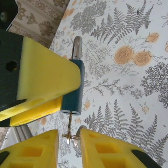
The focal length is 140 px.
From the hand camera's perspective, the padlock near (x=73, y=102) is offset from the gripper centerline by 1.0 inches up.
